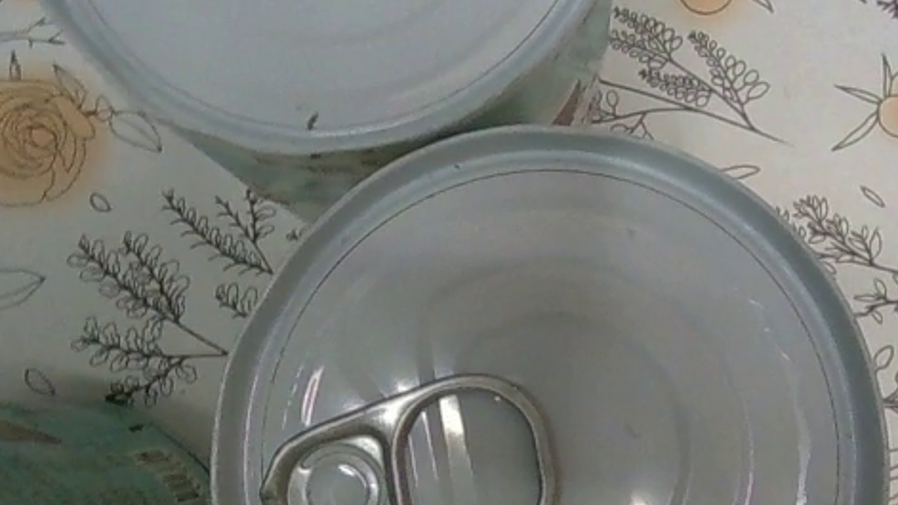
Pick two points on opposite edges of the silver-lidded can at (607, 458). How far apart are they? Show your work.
Real span ≈ 7.7 cm
Edges: (214, 458), (885, 458)
Apparent span = 885 − 214 = 671 px
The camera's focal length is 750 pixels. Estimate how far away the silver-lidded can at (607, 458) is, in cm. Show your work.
Distance = focal length × real span / apparent span = 750 × 7.7 / 671 = 8.6 cm
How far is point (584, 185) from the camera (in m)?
0.088
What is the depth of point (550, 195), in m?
0.088
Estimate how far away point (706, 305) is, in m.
0.086
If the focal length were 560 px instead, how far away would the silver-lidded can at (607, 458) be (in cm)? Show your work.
Distance = focal length × real span / apparent span = 560 × 7.7 / 671 = 6.4 cm
